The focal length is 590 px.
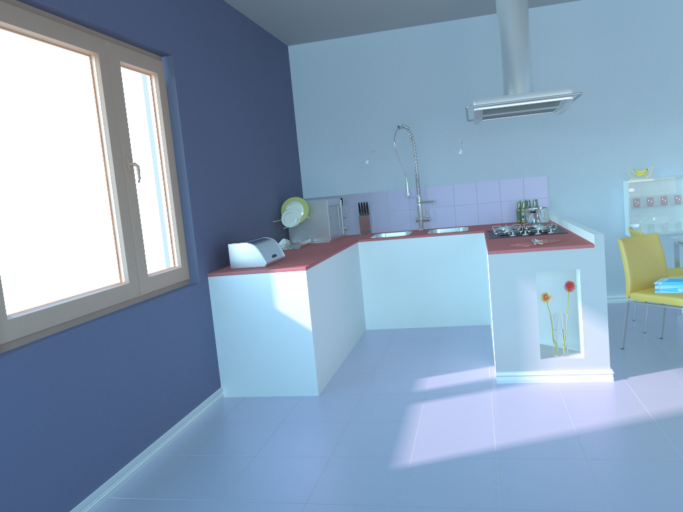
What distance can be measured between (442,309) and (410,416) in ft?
6.09

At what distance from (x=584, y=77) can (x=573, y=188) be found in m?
0.90

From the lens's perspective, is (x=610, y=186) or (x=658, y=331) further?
(x=610, y=186)

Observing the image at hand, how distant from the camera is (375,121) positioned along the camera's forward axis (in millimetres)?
5258

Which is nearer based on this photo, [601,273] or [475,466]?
[475,466]

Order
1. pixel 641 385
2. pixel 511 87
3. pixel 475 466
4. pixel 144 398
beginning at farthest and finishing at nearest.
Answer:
1. pixel 511 87
2. pixel 641 385
3. pixel 144 398
4. pixel 475 466

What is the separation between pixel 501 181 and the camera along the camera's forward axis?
5077 mm

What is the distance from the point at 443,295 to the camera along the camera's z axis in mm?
4722

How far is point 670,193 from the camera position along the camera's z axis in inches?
184

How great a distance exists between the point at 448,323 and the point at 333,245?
44.6 inches

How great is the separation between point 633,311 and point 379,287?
2.01 metres

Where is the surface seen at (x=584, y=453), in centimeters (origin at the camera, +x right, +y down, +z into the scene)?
(99, 81, 242)

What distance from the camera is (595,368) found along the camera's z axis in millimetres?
3216

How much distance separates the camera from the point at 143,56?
3016 millimetres

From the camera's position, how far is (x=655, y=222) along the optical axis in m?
4.72

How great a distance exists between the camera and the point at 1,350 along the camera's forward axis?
2.03 m

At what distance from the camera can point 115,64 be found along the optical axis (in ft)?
9.11

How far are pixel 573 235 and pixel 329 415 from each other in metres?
1.87

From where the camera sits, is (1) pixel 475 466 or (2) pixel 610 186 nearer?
(1) pixel 475 466

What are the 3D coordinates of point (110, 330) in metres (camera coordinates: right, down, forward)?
(-0.99, 0.32, 2.53)

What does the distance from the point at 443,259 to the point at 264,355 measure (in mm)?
1850

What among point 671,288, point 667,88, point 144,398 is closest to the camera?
point 144,398

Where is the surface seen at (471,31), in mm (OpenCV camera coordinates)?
(1100, -1893, 4990)
